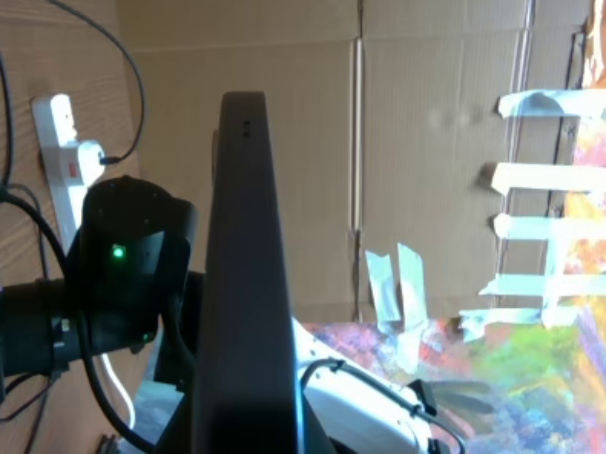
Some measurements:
[INFO] pixel (x=487, y=11) camera distance: 912 mm
[INFO] line length pixel (x=290, y=166) to pixel (x=183, y=256): 706 mm
[INFO] camera proximity pixel (x=63, y=410) vs pixel (x=183, y=256): pixel (x=183, y=256)
[INFO] distance between pixel (x=63, y=410) and pixel (x=249, y=278): 614 mm
[INFO] pixel (x=451, y=210)-pixel (x=249, y=278) closer to camera: pixel (x=249, y=278)
[INFO] pixel (x=556, y=425) observed depth: 1284 mm
